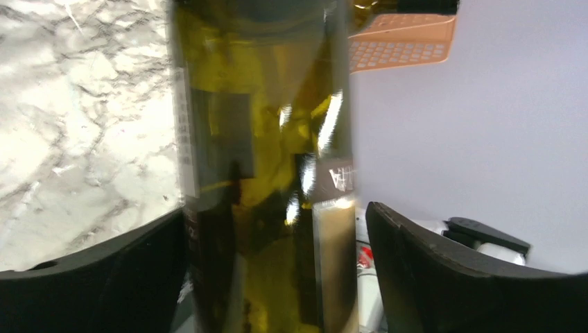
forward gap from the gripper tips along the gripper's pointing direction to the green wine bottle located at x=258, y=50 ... 9 millimeters.
